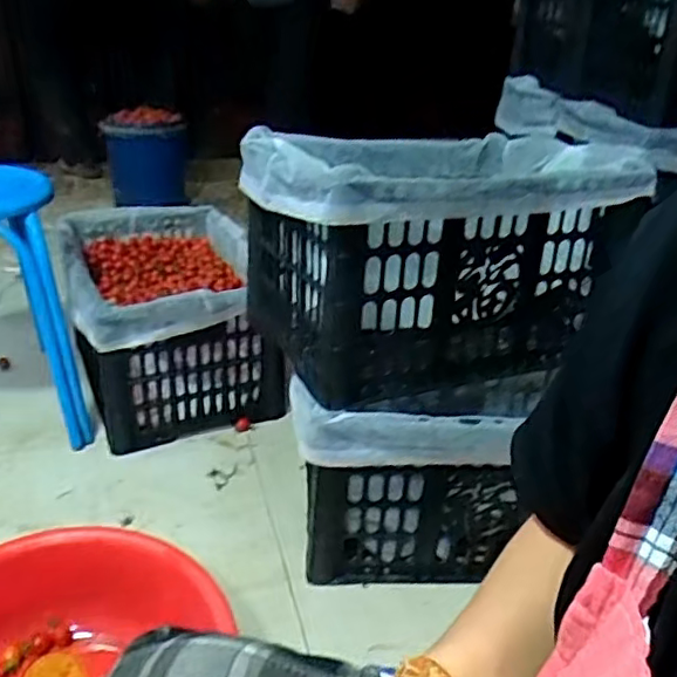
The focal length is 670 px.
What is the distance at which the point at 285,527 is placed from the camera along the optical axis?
41.25 inches

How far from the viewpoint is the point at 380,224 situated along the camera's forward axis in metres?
0.736

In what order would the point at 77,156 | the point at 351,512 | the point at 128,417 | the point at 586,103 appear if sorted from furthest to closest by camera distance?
the point at 77,156 > the point at 586,103 > the point at 128,417 > the point at 351,512

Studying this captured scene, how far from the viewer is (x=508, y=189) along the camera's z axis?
2.589 ft

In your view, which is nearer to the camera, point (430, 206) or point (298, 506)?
point (430, 206)

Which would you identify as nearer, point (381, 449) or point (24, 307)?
point (381, 449)

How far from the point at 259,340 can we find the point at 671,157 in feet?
2.552

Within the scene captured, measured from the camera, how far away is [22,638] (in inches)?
30.29

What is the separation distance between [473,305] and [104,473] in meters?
0.676

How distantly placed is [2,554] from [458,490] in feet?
1.834

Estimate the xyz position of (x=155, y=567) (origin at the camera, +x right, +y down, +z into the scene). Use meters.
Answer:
(-0.212, 0.264, 0.772)

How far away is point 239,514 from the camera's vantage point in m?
1.061

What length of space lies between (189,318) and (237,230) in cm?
33.1

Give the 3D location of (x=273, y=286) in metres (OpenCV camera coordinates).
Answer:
(-0.098, -0.078, 1.005)

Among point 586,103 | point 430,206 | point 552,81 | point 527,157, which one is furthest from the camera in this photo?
point 552,81

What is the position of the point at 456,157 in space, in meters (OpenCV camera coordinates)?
(0.186, -0.287, 1.059)

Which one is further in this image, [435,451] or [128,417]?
[128,417]

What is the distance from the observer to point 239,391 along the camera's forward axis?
48.55 inches

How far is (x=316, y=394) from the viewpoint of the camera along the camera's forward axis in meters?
0.852

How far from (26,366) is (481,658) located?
127.1 cm

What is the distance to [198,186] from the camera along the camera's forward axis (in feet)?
7.576

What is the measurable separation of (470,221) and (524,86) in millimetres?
897

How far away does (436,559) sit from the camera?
95.8 centimetres
